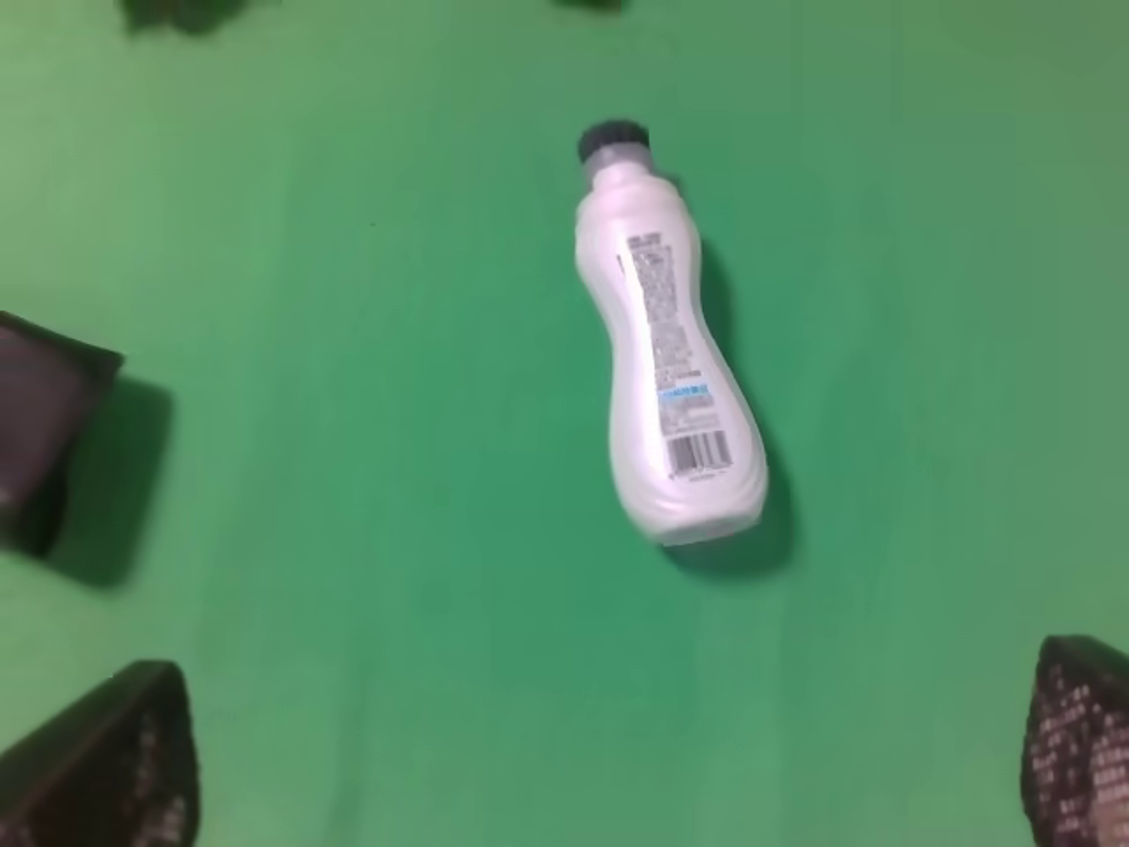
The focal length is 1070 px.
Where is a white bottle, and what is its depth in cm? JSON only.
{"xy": [688, 450], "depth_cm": 33.2}
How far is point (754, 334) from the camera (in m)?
0.380
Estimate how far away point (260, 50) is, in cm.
41.4
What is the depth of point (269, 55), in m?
0.414
